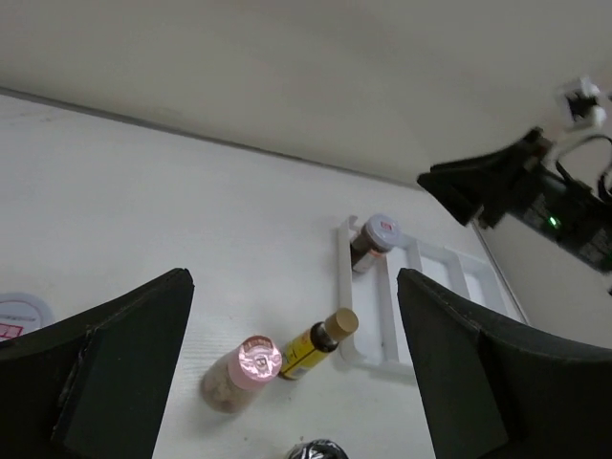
**How far apart are the white ridged tray at (379, 344) and the pink-capped jar at (234, 380) in real space, point to point, in m? A rough figure will do.**
0.28

**real length of the black-lidded jar at (377, 238), in m? A rough figure will do.**
0.09

**width check, the black-lidded jar at (377, 238) vs 0.1 m: is it wider
Reply YES or NO.**
NO

**Quick one: the pink-capped jar at (234, 380) or the black-lidded jar at (377, 238), which is farther out from the camera?**
black-lidded jar

